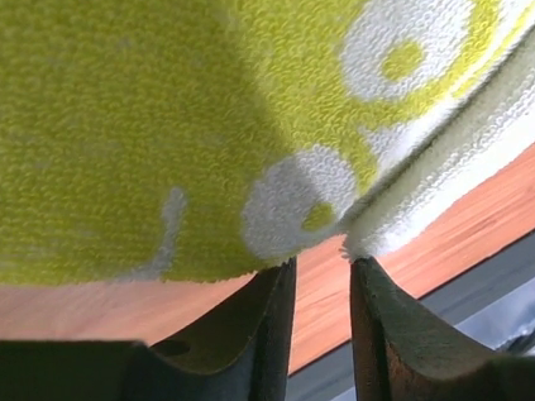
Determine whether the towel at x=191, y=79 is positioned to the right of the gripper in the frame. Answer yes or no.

no

